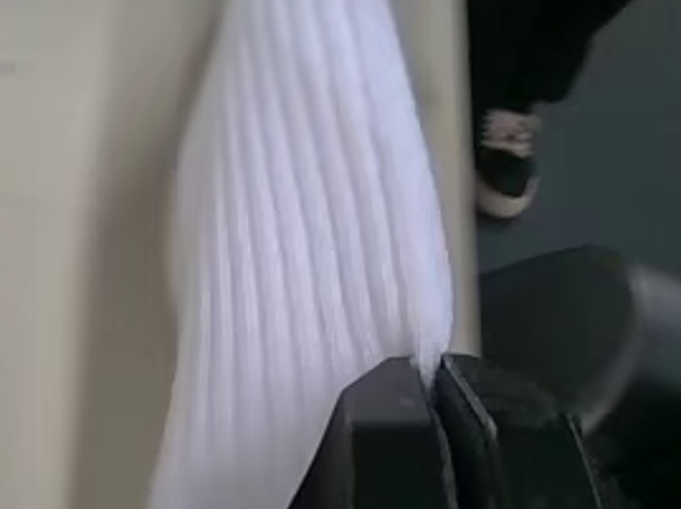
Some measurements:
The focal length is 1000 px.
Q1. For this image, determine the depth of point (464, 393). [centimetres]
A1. 8.1 cm

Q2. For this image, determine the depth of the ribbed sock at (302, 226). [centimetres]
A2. 10.9 cm

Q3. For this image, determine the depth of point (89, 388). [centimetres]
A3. 16.6 cm

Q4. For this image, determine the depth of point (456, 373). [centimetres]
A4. 8.5 cm

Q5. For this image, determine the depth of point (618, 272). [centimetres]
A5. 36.4 cm

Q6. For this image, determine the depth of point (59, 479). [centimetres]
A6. 15.5 cm

